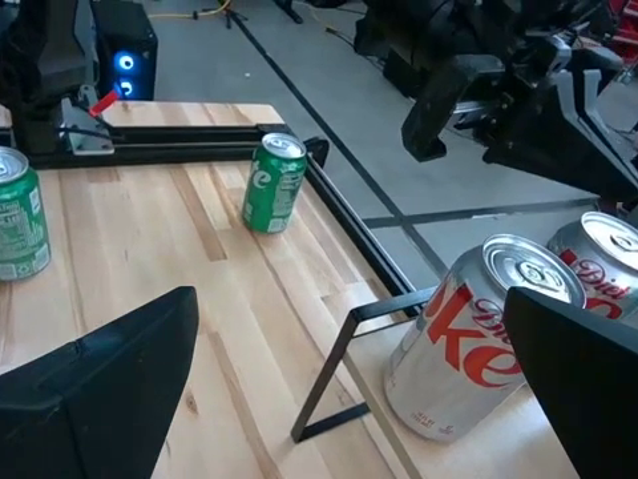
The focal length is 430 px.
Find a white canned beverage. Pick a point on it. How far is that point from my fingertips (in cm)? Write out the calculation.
Where the fingertips would meet: at (364, 308), depth ≈ 10.9 cm
White canned beverage: at (452, 373), depth ≈ 22.2 cm
Forward = object depth − fingertip depth = 22.2 − 10.9 = 11.3 cm
Right of the fingertips ≈ 5.7 cm
Down from the fingertips ≈ 5.3 cm
Straight-line distance = √(forward² + right² + down²) = √(11.3² + 5.7² + 5.3²) = 13.7 cm
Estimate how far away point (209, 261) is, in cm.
51.2
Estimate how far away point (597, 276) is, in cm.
26.7
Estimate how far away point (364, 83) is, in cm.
340.3
